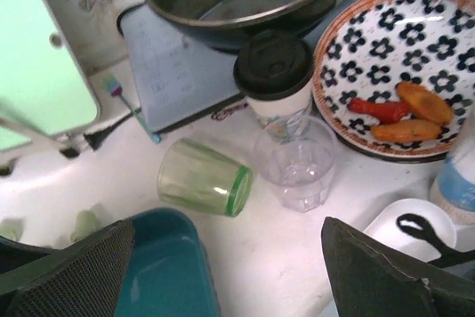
Input: Sideways, where's the cup seen at x=200, y=180 compared to the fingertips in millimeters?
Output: 26 millimeters left.
Input: If the hand keeps moving straight where it points, how far until the fingertips are level with the cup seen at x=200, y=180 in millimeters?
Output: 181 millimeters.
